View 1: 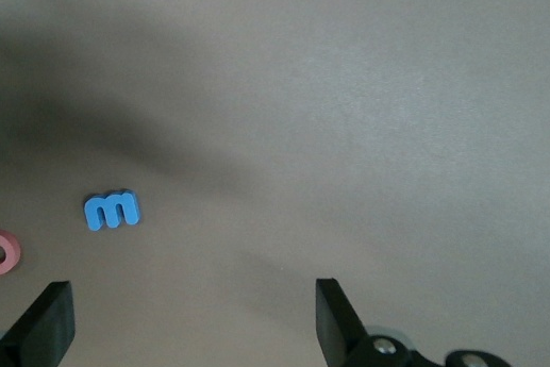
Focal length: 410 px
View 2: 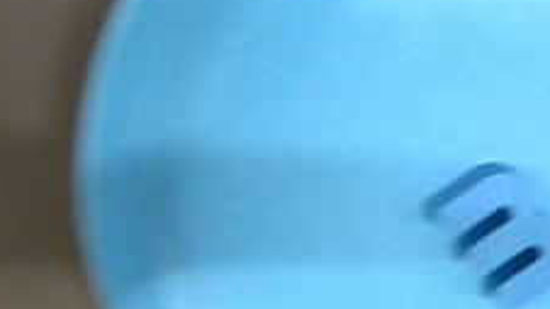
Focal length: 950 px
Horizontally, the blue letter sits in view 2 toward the right.
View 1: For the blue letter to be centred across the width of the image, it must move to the right.
